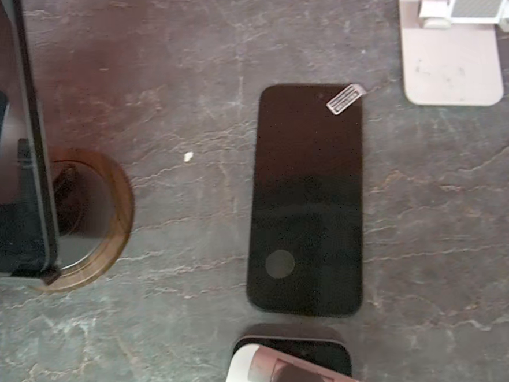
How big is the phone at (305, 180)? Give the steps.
Actual size ≈ 14.8 cm
Endpoints: (304, 314), (306, 84)
Size in the image = √((306 - 304)² + (314 - 84)²) = 230 px
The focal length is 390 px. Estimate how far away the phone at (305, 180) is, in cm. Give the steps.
Depth = focal length · actual size / size in the image = 390 · 14.8 / 230 = 25.1 cm
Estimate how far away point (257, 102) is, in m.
0.285
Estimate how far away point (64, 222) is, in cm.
25.2
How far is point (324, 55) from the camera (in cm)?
29.4
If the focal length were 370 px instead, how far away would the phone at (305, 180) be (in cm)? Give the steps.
Depth = focal length · actual size / size in the image = 370 · 14.8 / 230 = 23.8 cm
